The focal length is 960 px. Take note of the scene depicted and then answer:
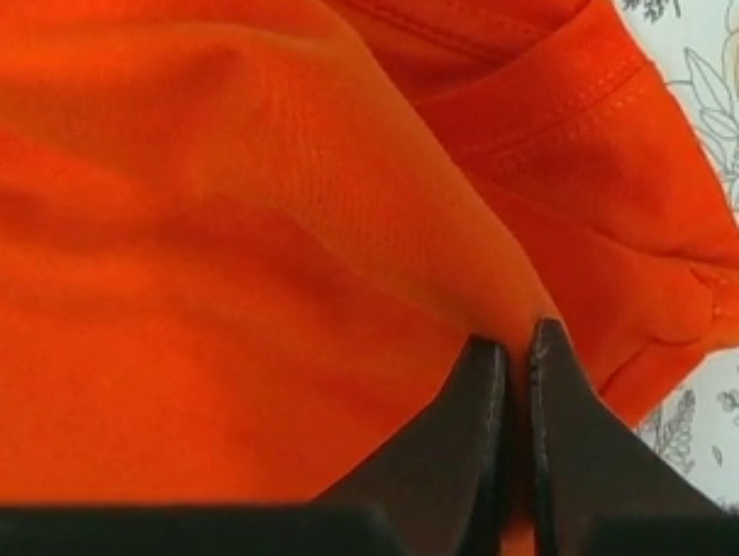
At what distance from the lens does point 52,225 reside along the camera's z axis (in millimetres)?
221

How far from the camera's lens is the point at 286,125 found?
0.477 ft

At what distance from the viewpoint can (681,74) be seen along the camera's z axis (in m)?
0.224

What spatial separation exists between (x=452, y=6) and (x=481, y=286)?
10.4 centimetres

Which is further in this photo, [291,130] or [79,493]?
[79,493]

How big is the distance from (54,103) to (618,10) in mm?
133

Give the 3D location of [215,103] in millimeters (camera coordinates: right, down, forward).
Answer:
(-23, -27, 150)

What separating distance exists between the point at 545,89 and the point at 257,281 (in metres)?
0.078

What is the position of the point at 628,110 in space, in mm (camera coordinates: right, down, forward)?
(61, -39, 219)

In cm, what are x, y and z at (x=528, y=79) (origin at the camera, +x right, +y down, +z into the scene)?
(3.7, -4.6, 21.9)

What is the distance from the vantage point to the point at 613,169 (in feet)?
0.720

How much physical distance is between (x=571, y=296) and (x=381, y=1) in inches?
3.22

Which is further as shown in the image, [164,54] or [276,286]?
[276,286]

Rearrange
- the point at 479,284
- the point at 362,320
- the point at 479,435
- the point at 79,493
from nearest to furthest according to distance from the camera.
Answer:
the point at 479,435, the point at 479,284, the point at 362,320, the point at 79,493

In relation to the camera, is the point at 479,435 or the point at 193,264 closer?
the point at 479,435

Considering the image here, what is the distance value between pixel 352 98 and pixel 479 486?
7.6cm

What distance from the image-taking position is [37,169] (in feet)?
0.723

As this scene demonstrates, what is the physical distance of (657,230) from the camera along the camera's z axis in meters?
0.220

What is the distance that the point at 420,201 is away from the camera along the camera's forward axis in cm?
14.1

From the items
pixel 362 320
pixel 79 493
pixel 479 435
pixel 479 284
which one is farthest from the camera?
pixel 79 493

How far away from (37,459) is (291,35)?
0.416 feet

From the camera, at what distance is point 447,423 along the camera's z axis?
102mm

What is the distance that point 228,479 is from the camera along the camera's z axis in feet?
0.730
